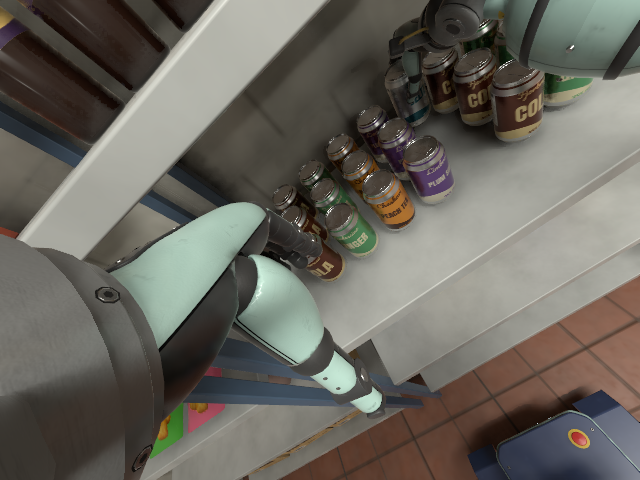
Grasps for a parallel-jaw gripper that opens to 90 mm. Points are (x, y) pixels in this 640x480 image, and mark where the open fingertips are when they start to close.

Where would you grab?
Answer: [[330, 242], [364, 208]]

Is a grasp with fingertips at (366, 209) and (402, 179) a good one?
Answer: Yes

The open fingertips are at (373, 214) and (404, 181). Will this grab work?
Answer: Yes

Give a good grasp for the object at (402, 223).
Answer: [[363, 208], [406, 179]]

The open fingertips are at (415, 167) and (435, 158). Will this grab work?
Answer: No

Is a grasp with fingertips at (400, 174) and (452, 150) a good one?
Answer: Yes

